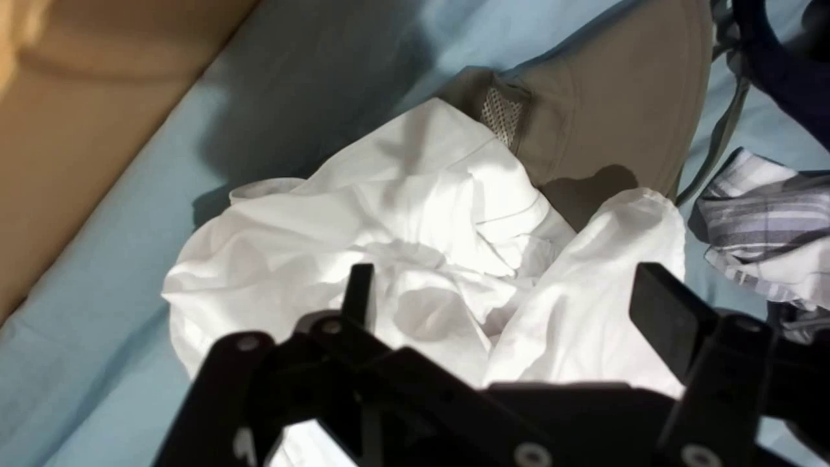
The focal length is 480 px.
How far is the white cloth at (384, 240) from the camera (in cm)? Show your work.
Physical span ≈ 27.4 cm
Edge pixels: (196, 232), (683, 253)
Span in the image = √((683 − 196)² + (253 − 232)²) = 487 px
Distance = focal length × physical span / span in the image = 480 × 27.4 / 487 = 27.0 cm
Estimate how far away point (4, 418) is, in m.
0.391
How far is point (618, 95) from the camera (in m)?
0.299
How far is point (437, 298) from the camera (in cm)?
22.9
